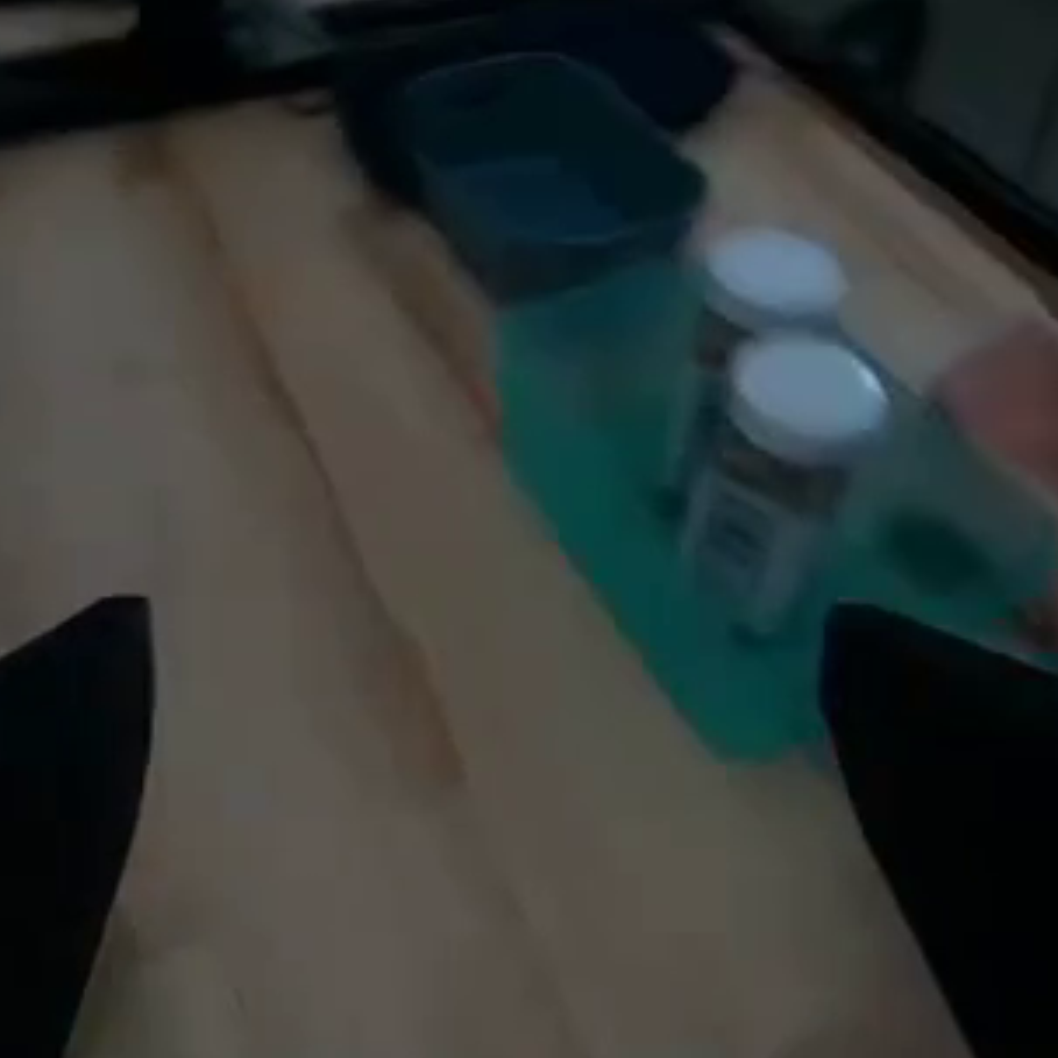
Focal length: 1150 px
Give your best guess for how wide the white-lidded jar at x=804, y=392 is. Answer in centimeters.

Around 4.1 cm.

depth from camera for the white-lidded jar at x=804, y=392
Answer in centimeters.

Around 34.2 cm.

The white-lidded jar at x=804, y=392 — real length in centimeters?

Around 9.1 cm.

